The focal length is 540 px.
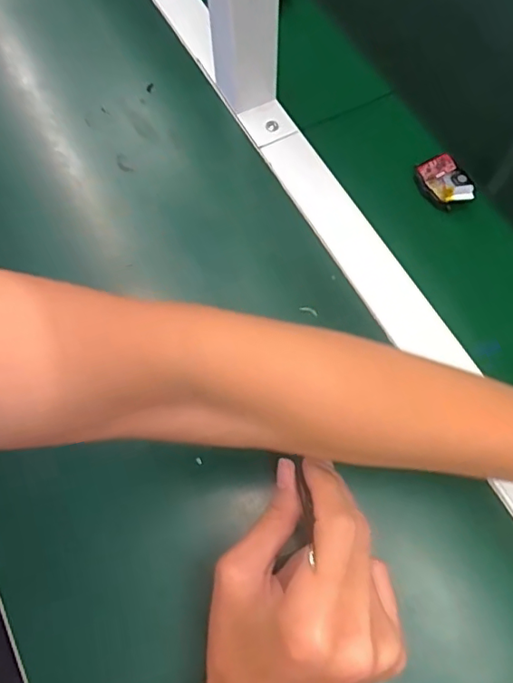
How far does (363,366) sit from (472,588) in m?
0.190

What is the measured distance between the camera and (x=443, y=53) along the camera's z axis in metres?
0.724

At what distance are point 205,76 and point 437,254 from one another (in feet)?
1.011

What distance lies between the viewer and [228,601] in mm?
260

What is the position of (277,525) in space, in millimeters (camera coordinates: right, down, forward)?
(11, 95, 276)

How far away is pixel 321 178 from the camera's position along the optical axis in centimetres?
44.8

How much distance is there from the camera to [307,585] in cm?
23.1

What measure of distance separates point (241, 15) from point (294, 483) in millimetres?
329

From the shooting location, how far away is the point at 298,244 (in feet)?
1.349

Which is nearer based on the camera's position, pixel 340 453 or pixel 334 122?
pixel 340 453

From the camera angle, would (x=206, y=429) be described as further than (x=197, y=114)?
No

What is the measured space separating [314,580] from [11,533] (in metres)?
0.230

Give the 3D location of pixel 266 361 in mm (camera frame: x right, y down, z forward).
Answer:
(4, 8, 219)

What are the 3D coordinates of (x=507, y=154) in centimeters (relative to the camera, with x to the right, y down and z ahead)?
(37.5, -28.0, 80.0)

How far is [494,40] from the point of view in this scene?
0.680 m

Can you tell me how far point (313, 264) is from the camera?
1.328 ft

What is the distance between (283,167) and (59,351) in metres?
0.313

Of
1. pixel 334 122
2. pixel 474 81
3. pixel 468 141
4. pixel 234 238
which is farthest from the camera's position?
pixel 468 141

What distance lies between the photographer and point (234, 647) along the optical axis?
253mm

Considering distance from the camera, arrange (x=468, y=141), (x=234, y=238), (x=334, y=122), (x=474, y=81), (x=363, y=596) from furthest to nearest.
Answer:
(x=468, y=141) → (x=474, y=81) → (x=334, y=122) → (x=234, y=238) → (x=363, y=596)

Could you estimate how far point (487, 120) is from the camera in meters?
0.763

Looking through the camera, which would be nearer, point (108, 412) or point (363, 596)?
point (108, 412)

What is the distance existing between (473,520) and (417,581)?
2.04 inches
